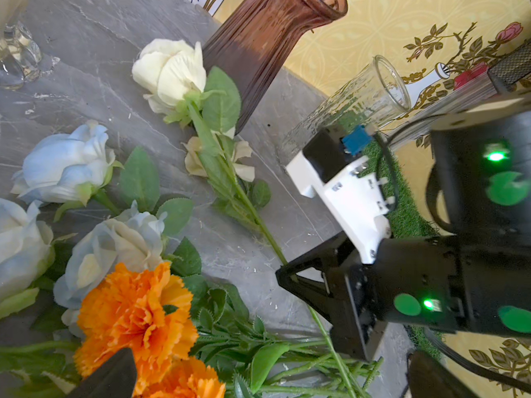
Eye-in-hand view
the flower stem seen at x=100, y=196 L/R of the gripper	Left.
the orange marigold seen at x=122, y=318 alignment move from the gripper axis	78 mm to the left; 30 mm down.
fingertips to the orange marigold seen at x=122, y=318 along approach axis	45 mm.
